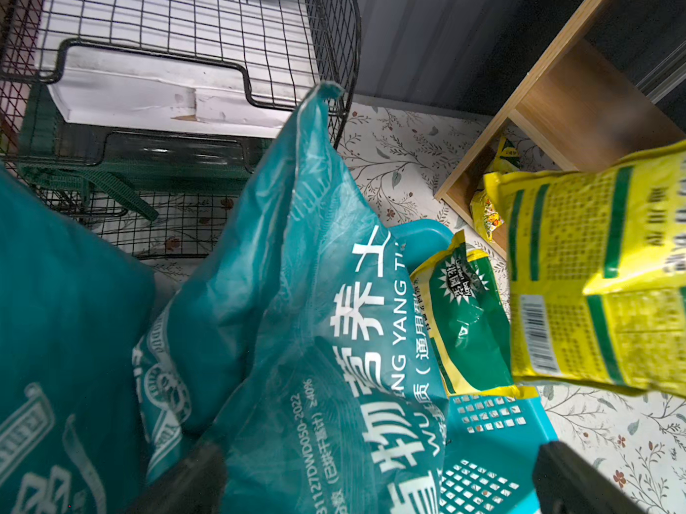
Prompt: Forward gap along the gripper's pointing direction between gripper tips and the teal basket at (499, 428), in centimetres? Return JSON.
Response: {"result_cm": 17.4}

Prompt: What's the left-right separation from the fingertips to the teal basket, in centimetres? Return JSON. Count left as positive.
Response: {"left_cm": -12.8}

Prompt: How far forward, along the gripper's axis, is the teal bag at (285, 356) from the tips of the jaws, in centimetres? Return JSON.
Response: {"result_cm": 5.8}

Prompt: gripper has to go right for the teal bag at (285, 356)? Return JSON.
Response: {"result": false}

